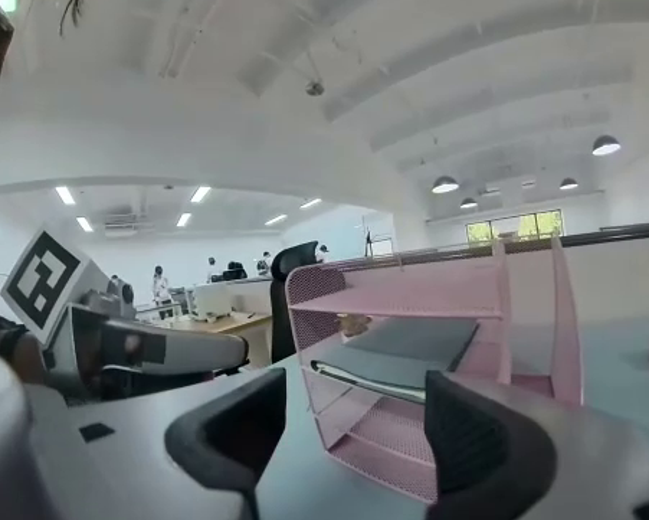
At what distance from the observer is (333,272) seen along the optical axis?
0.321 metres

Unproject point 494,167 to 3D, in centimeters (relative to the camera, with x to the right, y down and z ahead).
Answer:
(380.0, -217.6, 385.0)

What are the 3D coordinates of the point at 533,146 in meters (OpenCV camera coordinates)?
(4.123, -2.403, 2.914)

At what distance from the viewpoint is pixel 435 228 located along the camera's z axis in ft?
17.396

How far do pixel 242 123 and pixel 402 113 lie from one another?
98.79 inches

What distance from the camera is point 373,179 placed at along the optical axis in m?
4.253

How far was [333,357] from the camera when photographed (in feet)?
0.803

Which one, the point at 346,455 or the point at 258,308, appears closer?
the point at 346,455

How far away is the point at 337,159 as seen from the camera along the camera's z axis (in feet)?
11.966

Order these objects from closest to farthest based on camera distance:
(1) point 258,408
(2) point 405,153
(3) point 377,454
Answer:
(1) point 258,408 < (3) point 377,454 < (2) point 405,153

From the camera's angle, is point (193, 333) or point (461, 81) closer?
point (193, 333)

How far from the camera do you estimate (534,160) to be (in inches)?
127.29

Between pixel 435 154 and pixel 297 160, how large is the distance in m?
2.868

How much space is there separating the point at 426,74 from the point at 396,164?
2.143 metres

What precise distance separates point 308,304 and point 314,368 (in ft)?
0.249

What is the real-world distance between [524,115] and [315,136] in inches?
145.62

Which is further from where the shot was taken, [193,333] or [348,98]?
[348,98]

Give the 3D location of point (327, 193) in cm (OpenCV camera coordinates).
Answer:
(3.5, -112.0, 360.7)

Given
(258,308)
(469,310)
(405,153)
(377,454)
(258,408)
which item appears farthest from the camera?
(405,153)

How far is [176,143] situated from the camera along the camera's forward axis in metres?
2.148

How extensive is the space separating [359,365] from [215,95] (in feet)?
11.002

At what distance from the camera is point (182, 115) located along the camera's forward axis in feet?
6.952

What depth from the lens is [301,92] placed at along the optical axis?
2.681 m
